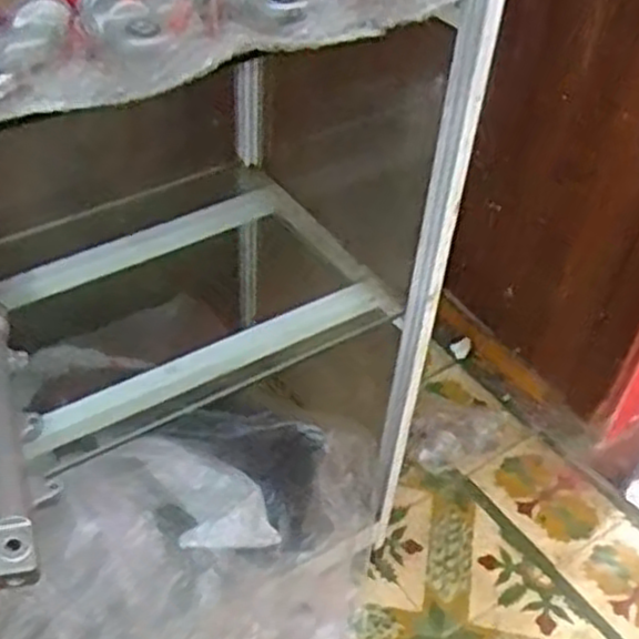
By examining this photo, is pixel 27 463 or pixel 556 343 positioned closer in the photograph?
pixel 27 463

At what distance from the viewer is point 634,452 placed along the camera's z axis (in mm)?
1423

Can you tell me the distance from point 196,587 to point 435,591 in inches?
14.96

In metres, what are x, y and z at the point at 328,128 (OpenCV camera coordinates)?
(0.011, -0.256, 1.124)

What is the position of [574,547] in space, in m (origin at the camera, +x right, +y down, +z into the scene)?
(0.386, 0.349, 1.275)

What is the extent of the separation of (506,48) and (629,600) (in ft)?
2.63

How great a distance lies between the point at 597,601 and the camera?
1.21 m

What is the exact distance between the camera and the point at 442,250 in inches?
33.50

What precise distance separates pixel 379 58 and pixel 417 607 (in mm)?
763

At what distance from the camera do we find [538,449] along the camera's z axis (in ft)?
4.55

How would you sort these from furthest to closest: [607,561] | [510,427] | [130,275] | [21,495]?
[510,427] → [607,561] → [130,275] → [21,495]

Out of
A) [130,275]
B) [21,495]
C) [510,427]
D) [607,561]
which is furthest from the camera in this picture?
[510,427]

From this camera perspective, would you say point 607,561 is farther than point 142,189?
Yes

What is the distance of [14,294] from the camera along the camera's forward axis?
3.041ft

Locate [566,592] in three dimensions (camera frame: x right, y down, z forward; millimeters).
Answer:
(359, 401, 1218)

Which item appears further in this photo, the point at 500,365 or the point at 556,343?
the point at 500,365

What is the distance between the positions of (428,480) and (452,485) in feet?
0.12

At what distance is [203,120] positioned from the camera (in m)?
1.05

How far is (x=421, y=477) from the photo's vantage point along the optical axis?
135.0 cm

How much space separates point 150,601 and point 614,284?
2.549 ft

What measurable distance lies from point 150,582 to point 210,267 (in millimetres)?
424

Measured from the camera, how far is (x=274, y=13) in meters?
0.57

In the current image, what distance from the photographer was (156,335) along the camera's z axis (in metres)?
1.18
